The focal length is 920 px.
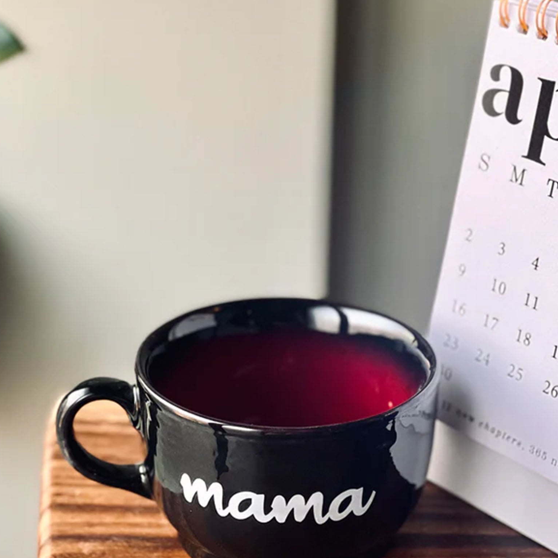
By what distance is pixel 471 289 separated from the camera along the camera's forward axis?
1.31ft

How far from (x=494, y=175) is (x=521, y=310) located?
57 mm

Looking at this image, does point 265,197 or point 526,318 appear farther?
point 265,197

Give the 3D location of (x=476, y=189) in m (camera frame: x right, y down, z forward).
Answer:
(0.08, -0.04, 0.39)

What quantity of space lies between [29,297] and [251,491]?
34 centimetres

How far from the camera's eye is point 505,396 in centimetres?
39

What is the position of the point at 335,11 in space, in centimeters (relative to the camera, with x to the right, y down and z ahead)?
(3, -15, 52)

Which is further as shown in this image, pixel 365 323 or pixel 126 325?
pixel 126 325

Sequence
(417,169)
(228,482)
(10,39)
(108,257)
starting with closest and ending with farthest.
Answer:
(228,482), (10,39), (417,169), (108,257)

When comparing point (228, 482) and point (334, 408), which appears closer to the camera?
point (228, 482)

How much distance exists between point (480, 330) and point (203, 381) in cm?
12

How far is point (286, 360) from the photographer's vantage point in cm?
42

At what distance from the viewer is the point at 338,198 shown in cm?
56

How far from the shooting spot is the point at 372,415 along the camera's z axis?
1.20 ft

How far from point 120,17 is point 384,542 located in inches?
13.3

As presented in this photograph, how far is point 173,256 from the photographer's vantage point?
595 mm

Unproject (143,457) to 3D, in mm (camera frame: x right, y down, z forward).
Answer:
(-58, 77, 395)

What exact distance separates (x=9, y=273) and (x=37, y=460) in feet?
0.47

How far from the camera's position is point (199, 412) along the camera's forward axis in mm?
404

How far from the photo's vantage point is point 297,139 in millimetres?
554

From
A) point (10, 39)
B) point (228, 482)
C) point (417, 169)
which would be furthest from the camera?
point (417, 169)

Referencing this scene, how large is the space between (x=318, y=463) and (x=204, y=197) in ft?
0.93

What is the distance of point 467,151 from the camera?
39 cm
